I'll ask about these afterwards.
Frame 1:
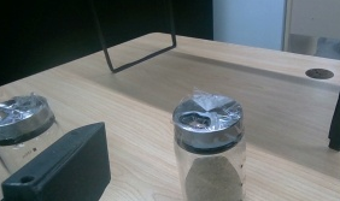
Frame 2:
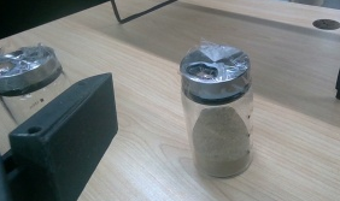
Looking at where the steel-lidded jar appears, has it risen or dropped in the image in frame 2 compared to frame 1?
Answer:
risen
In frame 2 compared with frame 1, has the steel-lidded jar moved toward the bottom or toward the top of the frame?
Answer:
toward the top
